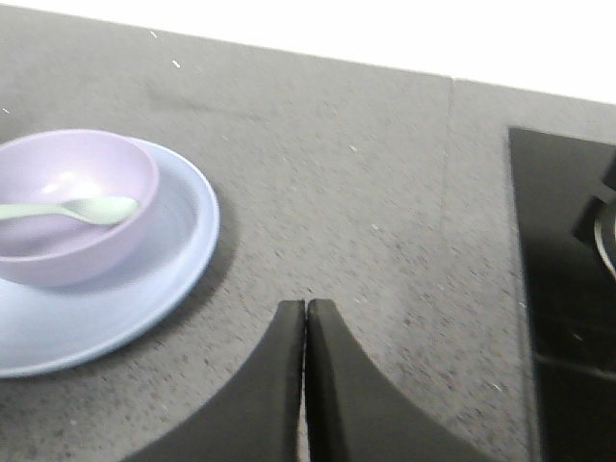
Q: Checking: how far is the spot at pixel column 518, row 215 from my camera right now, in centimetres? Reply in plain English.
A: Looking through the camera, the spot at pixel column 518, row 215 is about 41 centimetres away.
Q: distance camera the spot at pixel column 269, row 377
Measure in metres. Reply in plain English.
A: From the lens, the spot at pixel column 269, row 377 is about 0.08 metres away.
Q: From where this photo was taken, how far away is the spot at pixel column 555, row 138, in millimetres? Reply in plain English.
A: The z-distance from the camera to the spot at pixel column 555, row 138 is 506 millimetres.
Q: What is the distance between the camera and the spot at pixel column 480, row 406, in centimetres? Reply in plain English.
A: From the viewpoint of this photo, the spot at pixel column 480, row 406 is 28 centimetres away.
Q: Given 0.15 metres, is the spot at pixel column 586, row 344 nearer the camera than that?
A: Nope.
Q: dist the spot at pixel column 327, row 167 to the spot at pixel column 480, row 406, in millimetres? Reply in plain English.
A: The segment joining the spot at pixel column 327, row 167 and the spot at pixel column 480, row 406 has a length of 248 millimetres.
